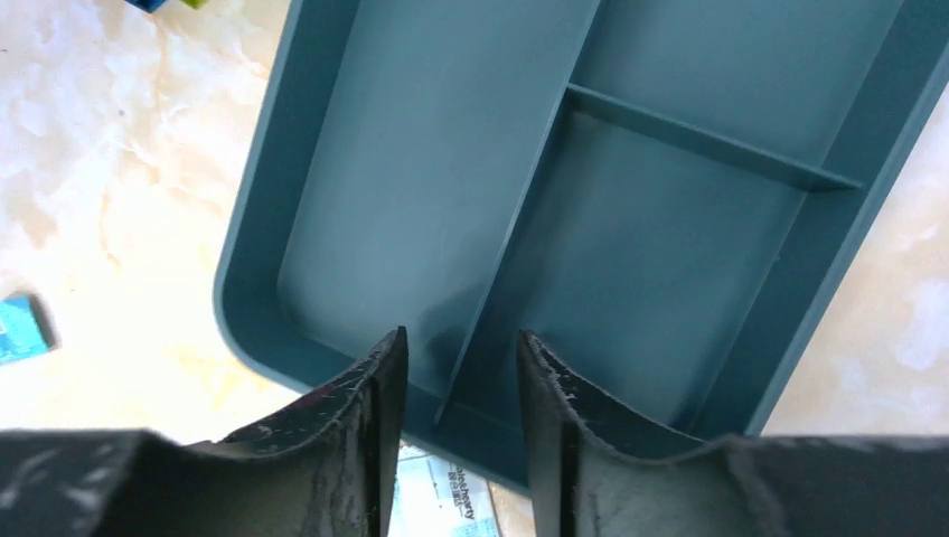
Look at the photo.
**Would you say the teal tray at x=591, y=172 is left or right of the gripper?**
right

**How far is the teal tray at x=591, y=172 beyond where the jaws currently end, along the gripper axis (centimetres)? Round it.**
4

